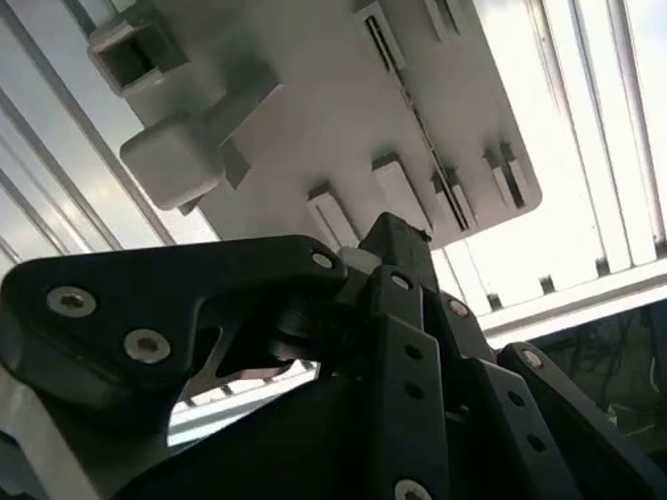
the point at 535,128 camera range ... 31.8 cm
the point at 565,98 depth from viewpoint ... 30.9 cm
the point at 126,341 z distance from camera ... 7.5 cm
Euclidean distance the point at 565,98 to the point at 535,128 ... 2.4 cm
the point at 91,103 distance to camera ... 33.7 cm
